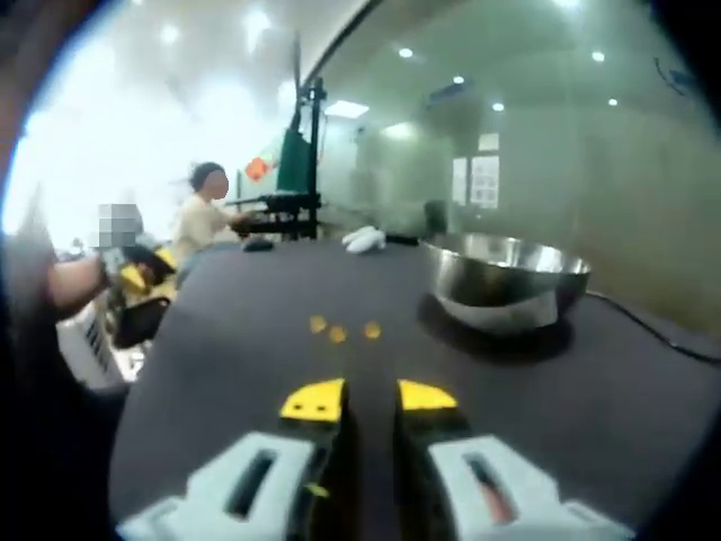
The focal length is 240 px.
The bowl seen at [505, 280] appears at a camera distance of 0.151 meters.
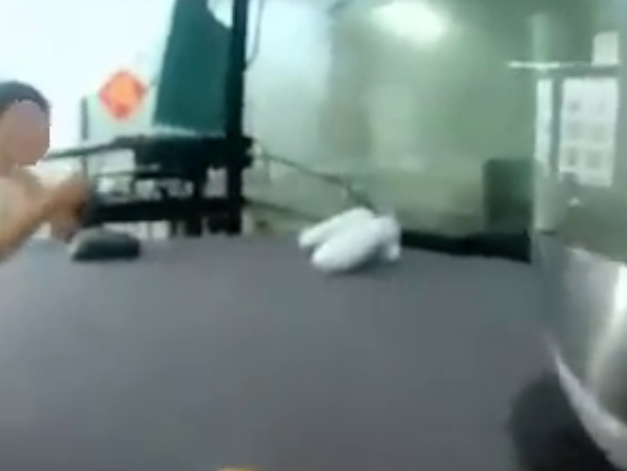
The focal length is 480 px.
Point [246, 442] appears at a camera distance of 0.184 meters.
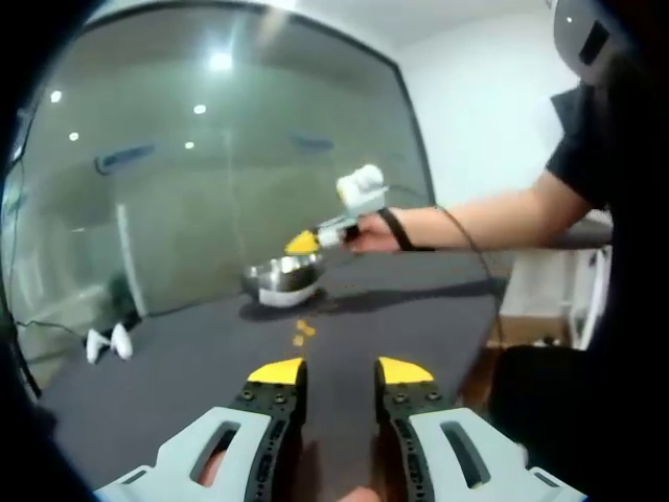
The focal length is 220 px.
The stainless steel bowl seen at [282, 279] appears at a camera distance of 0.393 meters.
